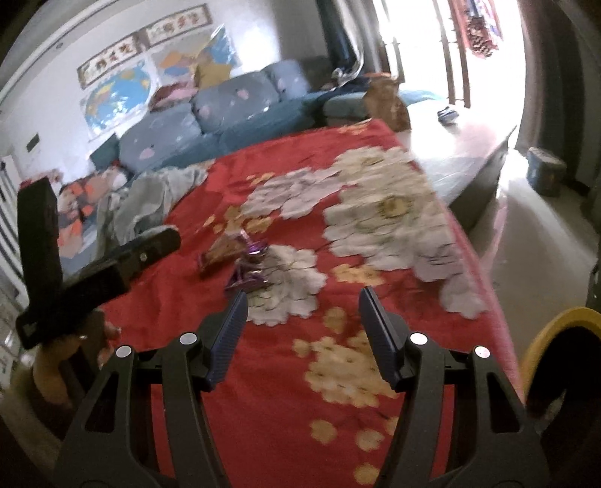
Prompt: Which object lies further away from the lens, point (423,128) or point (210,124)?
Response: point (210,124)

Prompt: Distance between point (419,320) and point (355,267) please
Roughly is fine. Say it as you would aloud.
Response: eight centimetres

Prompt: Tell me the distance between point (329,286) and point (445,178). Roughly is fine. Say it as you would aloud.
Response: fifty-five centimetres

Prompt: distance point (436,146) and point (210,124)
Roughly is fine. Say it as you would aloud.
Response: two hundred twenty-five centimetres

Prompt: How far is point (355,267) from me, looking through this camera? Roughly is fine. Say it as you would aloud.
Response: twenty-three centimetres

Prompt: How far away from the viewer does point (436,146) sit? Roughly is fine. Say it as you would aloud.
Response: seventy centimetres

